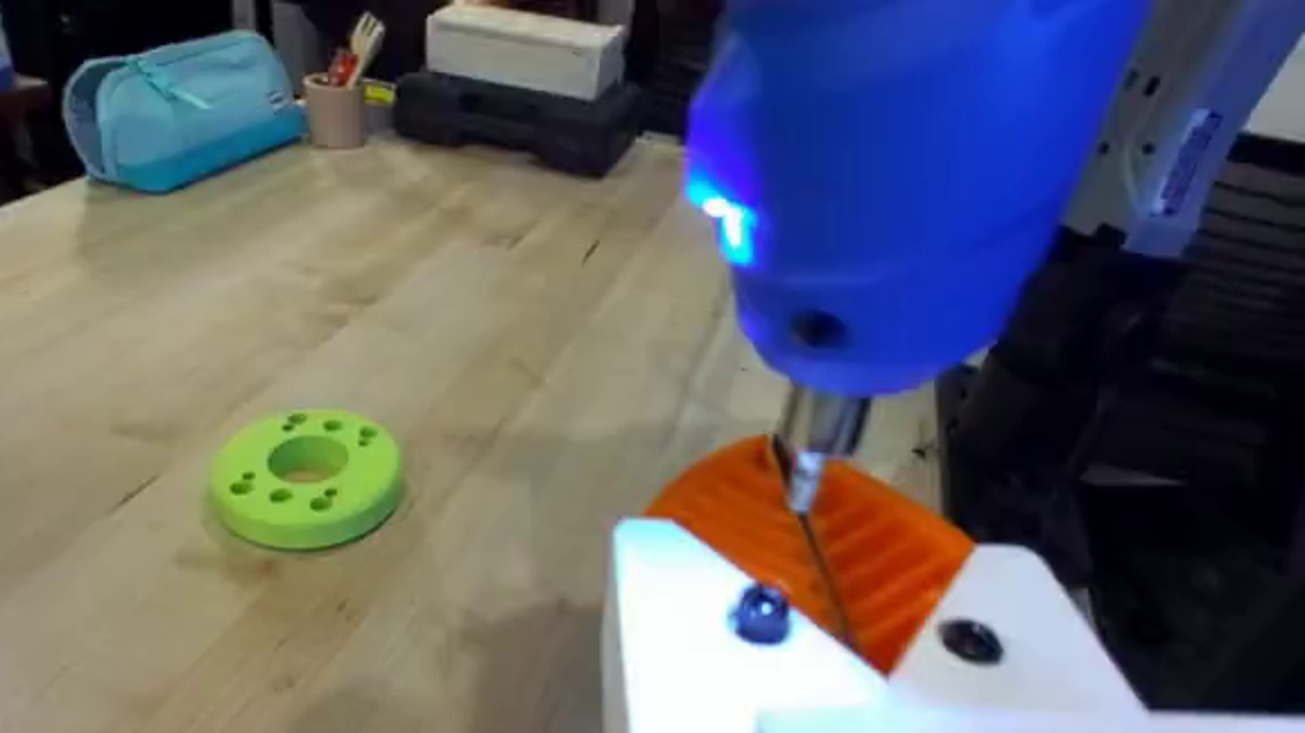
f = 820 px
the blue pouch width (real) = 4 inches
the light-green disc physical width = 3 inches
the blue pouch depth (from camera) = 27 inches
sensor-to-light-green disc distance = 16 inches
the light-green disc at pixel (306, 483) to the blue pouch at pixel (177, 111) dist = 17 inches
